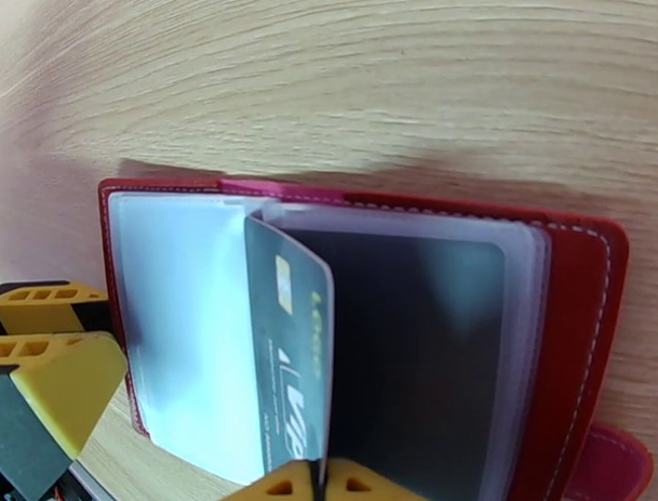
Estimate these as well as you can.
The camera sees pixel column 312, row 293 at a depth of 3 inches.
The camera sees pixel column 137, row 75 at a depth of 5 inches.
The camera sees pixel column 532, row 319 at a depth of 3 inches.
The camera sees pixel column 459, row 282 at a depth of 3 inches.
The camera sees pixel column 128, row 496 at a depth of 9 inches.
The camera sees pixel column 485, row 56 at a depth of 3 inches.
